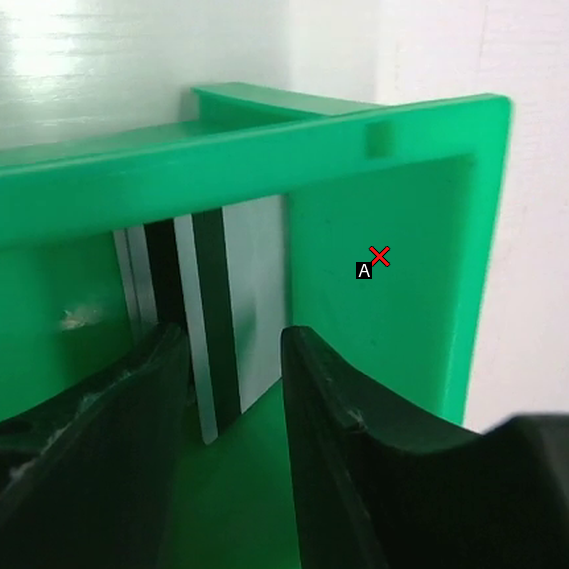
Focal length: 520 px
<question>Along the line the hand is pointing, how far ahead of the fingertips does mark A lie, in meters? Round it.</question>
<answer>Roughly 0.01 m.</answer>
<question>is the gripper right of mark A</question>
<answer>No.</answer>
